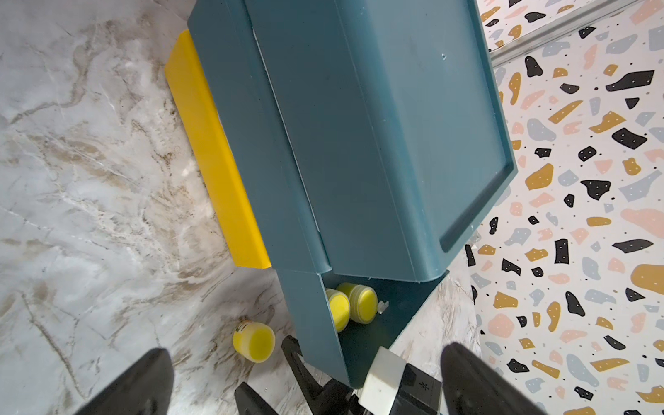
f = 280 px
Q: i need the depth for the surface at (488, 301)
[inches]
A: 30.2 in
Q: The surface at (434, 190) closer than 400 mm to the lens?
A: Yes
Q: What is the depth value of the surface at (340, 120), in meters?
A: 0.141 m
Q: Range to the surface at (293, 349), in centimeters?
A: 28.3 cm
